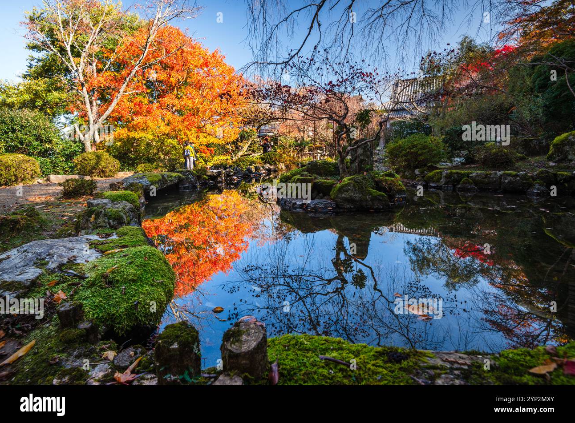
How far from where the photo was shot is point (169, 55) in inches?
587

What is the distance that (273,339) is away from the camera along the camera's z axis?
2.14 meters

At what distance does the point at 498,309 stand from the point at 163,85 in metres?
19.8

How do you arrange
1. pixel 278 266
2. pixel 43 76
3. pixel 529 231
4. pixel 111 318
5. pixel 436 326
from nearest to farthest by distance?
1. pixel 111 318
2. pixel 436 326
3. pixel 278 266
4. pixel 529 231
5. pixel 43 76

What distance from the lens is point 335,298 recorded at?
11.4 feet

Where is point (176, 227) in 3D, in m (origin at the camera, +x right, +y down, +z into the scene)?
(-3.08, 0.45, 6.98)

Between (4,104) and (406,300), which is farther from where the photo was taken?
(4,104)

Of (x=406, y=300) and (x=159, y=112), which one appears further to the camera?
(x=159, y=112)

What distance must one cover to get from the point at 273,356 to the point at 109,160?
14.5m

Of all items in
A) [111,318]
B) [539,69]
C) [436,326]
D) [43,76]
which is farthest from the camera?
[43,76]

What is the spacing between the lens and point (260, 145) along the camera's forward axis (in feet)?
78.1

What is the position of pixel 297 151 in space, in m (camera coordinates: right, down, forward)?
(0.94, -5.77, 24.17)

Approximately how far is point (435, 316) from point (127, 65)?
20.4 m

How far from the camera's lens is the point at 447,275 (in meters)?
4.06

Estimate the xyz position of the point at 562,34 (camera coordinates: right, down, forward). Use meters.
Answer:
(4.04, -2.61, 3.74)

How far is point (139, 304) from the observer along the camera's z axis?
8.21 ft

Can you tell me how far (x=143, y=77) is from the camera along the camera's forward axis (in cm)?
1623

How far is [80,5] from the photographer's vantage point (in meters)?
13.4

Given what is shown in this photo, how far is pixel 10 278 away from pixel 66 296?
0.63 metres

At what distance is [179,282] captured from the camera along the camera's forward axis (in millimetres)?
3951

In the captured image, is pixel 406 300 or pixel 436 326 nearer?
pixel 436 326

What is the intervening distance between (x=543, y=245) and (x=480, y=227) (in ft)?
4.60

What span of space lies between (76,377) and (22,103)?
21.6 meters
